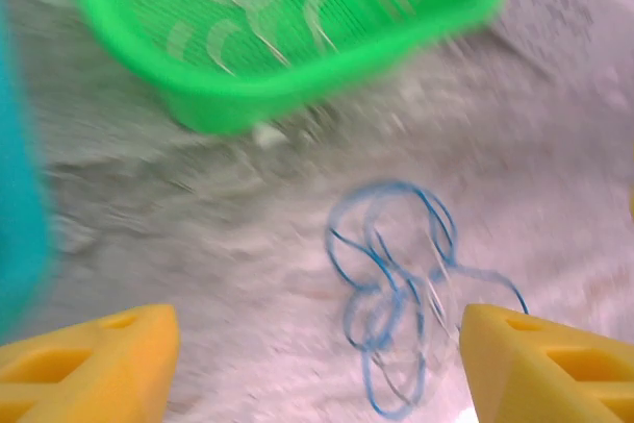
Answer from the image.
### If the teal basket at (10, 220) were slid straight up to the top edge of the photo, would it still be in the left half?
Yes

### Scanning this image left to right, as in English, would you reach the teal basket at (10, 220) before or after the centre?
Before

